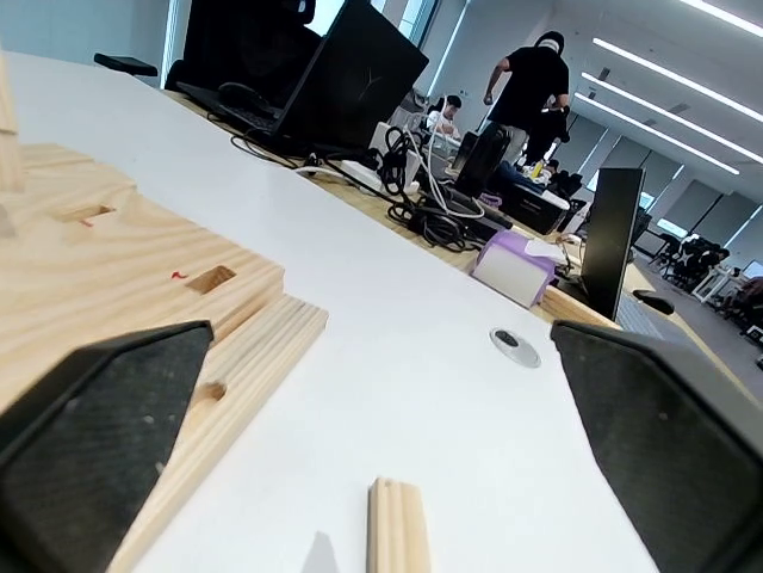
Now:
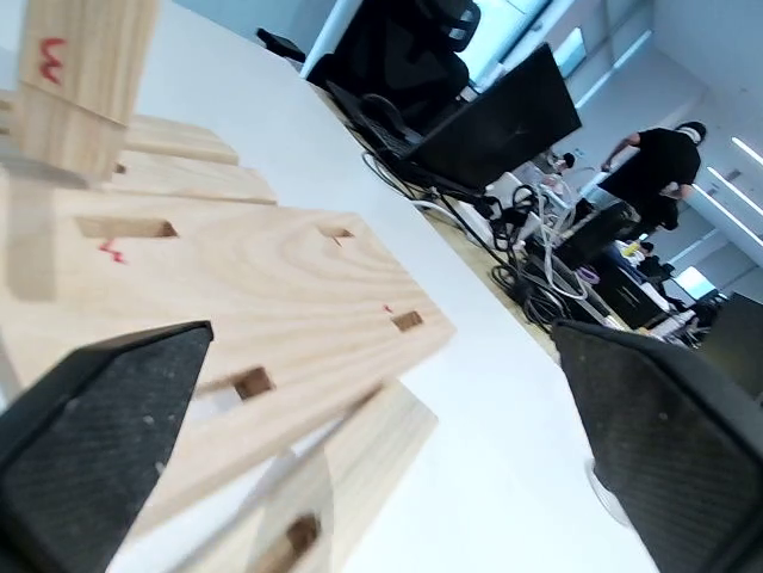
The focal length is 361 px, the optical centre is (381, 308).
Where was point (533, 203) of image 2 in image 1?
[407, 142]
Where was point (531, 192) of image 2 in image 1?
[400, 133]
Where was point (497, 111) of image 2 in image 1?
[344, 66]
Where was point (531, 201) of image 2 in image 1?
[404, 141]
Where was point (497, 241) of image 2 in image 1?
[388, 187]
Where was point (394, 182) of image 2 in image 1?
[270, 156]
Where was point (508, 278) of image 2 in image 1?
[405, 215]
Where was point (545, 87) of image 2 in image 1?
[378, 32]
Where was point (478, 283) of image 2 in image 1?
[372, 223]
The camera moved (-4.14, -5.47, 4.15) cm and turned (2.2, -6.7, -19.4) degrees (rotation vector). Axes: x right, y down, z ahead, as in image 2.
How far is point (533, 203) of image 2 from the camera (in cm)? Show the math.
Same point in image 1: (407, 142)
Lens distortion: small
Corrected for the turn = (407, 142) rotated by (-2.2, 6.7, 19.4) degrees = (501, 180)
Shift in x = 501 - 533 = -32 px
Pixels from centre = 501 - 381 = 120 px
Depth = (focal length × move right - pixels from centre × move ahead) / shift = (361 × (-4.14) - 120 × 4.15) / (-32) = (-1494.54 - 498) / (-32) = -1992.54 / (-32) = 62.3 cm
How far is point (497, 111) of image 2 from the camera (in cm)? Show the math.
Same point in image 1: (344, 66)
Lens distortion: small
Corrected for the turn = (344, 66) rotated by (-2.2, 6.7, 19.4) degrees = (465, 92)
Shift in x = 465 - 497 = -32 px
Pixels from centre = 465 - 381 = 84 px
Depth = (focal length × move right - pixels from centre × move ahead) / shift = (361 × (-4.14) - 84 × 4.15) / (-32) = (-1494.54 - 348.6) / (-32) = -1843.14 / (-32) = 57.6 cm
